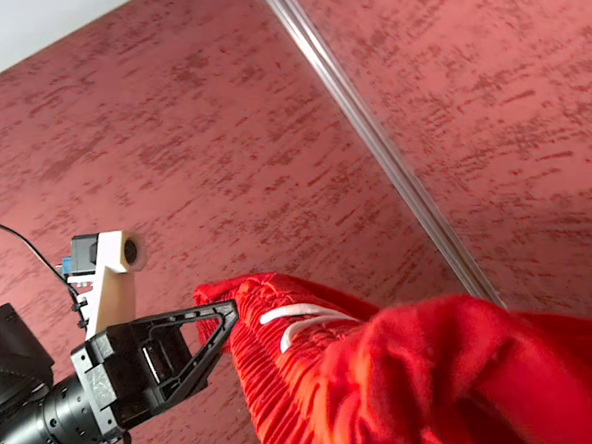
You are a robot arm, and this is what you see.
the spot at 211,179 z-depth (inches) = 32.5
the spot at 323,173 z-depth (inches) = 34.3
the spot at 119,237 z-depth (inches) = 15.5
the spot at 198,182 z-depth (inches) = 32.2
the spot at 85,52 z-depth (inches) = 31.2
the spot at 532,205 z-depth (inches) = 25.1
